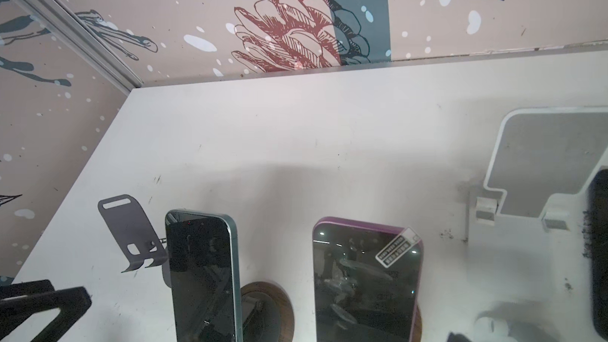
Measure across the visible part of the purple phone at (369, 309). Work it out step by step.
Real size ≈ 7.1 cm
Edge pixels: (315, 303), (414, 315)
Apparent size = √((414 − 315)² + (315 − 303)²) = 100 px
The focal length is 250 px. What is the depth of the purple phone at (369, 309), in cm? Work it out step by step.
Distance = focal length × real size ÷ apparent size = 250 × 7.1 ÷ 100 = 17.8 cm
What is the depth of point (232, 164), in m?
0.40
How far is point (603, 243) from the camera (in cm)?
22.2
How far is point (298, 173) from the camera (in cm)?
35.8
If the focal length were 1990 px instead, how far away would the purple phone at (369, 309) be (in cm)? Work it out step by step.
Distance = focal length × real size ÷ apparent size = 1990 × 7.1 ÷ 100 = 141.3 cm
